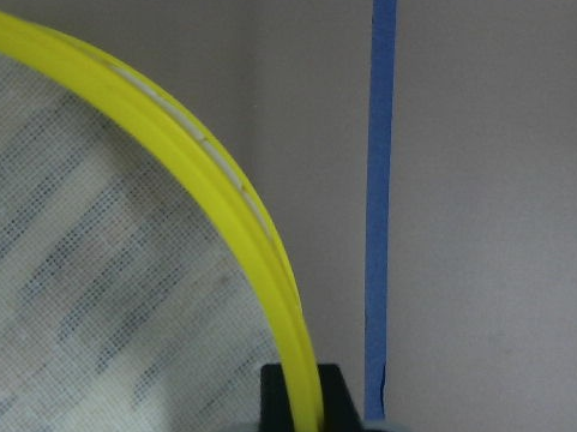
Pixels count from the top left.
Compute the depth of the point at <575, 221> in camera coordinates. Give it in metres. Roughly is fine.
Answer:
0.25 metres
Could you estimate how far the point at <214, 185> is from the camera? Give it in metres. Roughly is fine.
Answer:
0.13 metres
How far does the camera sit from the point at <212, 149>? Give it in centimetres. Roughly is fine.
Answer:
14 centimetres
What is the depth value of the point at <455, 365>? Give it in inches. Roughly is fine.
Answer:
10 inches
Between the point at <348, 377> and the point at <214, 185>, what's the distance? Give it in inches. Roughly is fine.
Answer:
6 inches
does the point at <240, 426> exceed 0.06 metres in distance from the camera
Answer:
yes
